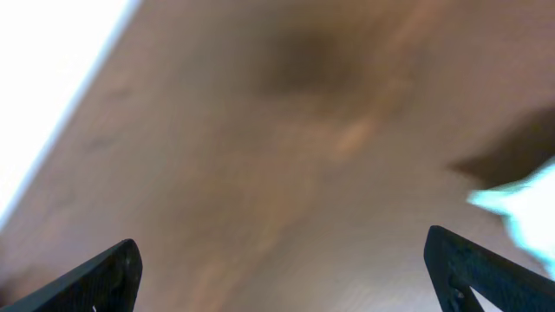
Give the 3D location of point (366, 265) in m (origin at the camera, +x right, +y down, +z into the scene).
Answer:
(0.077, 0.094, 0.237)

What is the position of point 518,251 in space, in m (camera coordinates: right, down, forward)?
(0.174, 0.069, 0.200)

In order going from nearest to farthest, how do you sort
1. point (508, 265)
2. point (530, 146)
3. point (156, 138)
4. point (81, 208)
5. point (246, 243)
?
1. point (508, 265)
2. point (530, 146)
3. point (246, 243)
4. point (156, 138)
5. point (81, 208)

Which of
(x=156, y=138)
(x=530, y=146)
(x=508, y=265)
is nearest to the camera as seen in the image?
(x=508, y=265)

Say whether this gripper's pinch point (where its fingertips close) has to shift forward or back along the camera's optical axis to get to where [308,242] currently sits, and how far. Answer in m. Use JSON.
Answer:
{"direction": "forward", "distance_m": 0.163}

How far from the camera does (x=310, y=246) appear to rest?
0.257 m

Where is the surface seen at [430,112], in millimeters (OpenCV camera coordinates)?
(127, -35, 229)

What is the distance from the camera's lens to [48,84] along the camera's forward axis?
1.178 ft

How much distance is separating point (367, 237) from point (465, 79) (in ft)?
0.495

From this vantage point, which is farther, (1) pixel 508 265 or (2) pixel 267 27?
(2) pixel 267 27

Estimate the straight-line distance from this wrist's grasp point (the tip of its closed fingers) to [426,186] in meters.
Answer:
0.179

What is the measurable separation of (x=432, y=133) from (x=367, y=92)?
0.063 meters

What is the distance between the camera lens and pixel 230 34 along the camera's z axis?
1.016ft

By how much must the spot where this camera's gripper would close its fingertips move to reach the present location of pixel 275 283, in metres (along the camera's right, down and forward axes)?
(0.001, 0.088, 0.172)

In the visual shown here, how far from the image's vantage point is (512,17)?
21.3cm

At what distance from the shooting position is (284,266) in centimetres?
26.5

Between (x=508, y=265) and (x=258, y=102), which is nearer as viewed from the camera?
(x=508, y=265)

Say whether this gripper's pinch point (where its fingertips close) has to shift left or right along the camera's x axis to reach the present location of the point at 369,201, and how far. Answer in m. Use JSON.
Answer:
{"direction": "right", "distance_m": 0.081}

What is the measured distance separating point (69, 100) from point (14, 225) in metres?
0.220

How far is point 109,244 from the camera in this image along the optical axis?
352mm

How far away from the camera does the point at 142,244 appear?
13.08 inches

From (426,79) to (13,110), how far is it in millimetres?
470

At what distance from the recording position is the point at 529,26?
209 mm

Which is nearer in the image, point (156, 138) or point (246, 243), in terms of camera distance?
point (246, 243)

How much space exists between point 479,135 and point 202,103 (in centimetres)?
26.3

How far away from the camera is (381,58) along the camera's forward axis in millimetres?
247

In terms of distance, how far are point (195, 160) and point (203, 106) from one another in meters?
0.062
